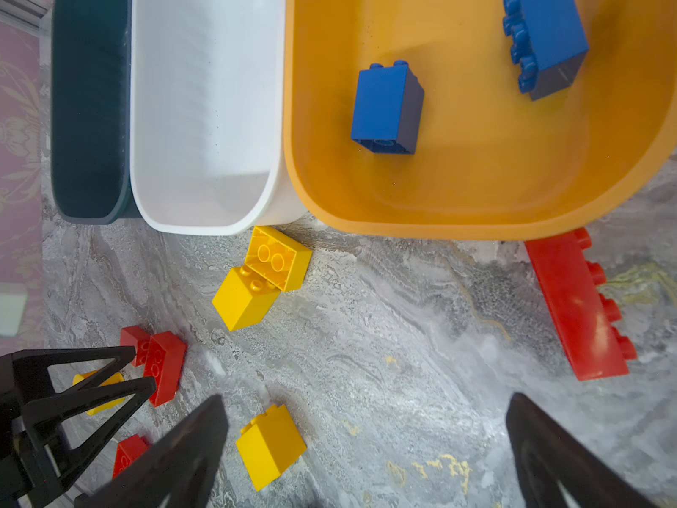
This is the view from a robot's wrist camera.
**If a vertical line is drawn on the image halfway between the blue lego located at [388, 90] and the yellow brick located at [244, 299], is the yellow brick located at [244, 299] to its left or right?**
Left.

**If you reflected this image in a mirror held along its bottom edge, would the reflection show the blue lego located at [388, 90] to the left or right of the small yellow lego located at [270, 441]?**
Right.

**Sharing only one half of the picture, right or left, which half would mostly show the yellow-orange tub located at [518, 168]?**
Right.

